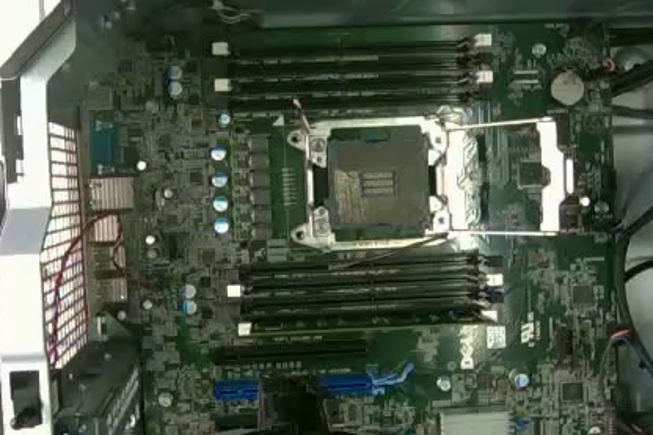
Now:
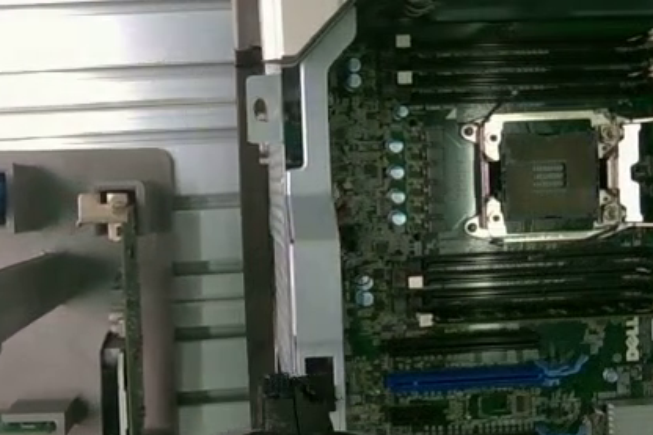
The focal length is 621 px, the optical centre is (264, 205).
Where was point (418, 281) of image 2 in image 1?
[236, 290]
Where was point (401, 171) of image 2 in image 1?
[224, 179]
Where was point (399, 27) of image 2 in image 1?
[220, 34]
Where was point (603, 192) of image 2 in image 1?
[433, 199]
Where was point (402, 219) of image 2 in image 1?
[225, 227]
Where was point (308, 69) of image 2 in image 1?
[29, 83]
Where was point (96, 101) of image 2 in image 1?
out of view
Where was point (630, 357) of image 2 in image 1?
[464, 365]
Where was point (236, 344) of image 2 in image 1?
hidden
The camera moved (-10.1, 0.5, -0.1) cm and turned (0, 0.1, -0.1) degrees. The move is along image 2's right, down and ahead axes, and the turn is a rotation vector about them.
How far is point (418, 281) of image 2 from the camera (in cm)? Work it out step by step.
Match in image 1: (236, 290)
Lens distortion: small
Corrected for the turn = (236, 290) rotated by (0, -0.1, 0.1) degrees = (235, 290)
Disparity in x = 235 − 418 = -183 px
Pixels from centre = 235 − 264 = -29 px
Depth = (focal length × move right − pixels from centre × move ahead) ÷ disparity = (621 × (-10.1) − (-29) × (-0.1)) ÷ (-183) = (-6272.1 − 2.9) ÷ (-183) = -6275 ÷ (-183) = 34.3 cm
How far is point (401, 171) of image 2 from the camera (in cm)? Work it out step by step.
Match in image 1: (224, 179)
Lens distortion: small
Corrected for the turn = (224, 179) rotated by (0, -0.1, 0.1) degrees = (223, 179)
Disparity in x = 223 − 401 = -178 px
Pixels from centre = 223 − 264 = -41 px
Depth = (focal length × move right − pixels from centre × move ahead) ÷ disparity = (621 × (-10.1) − (-41) × (-0.1)) ÷ (-178) = (-6272.1 − 4.1) ÷ (-178) = -6276.2 ÷ (-178) = 35.3 cm
